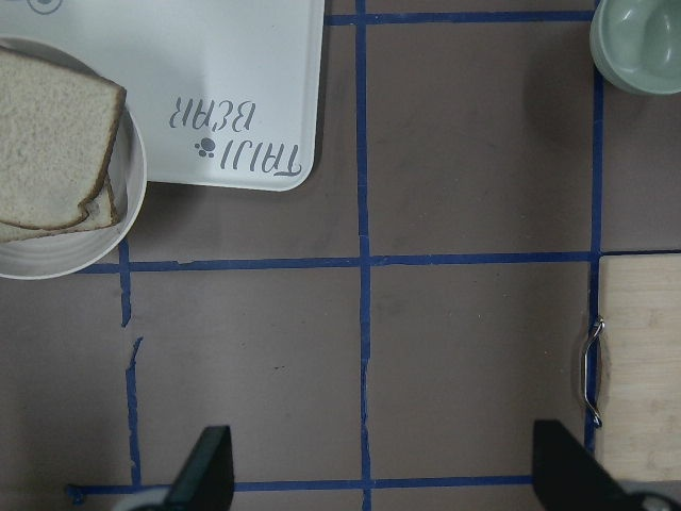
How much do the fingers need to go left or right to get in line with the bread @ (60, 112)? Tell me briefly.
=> To line the gripper up with the bread @ (60, 112), it needs to move 9.2 inches left.
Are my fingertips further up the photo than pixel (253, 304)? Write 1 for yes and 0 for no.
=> 0.
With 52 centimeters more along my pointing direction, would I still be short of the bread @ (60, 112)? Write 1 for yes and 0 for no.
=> 0
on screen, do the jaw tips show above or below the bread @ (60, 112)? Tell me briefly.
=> In the photo, the jaw tips are below the bread @ (60, 112).
